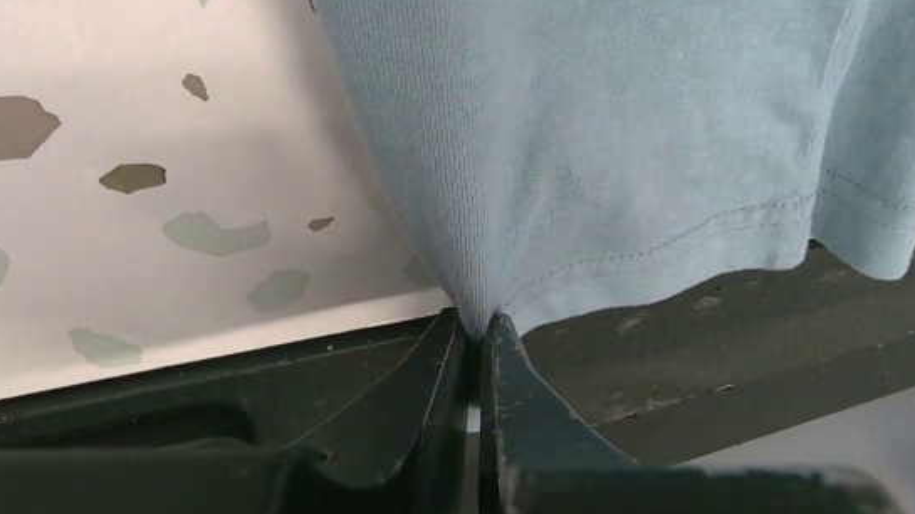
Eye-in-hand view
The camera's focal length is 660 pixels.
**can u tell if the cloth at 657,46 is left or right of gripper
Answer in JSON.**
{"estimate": "right"}

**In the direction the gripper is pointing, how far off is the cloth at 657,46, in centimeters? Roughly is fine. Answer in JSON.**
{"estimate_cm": 4}

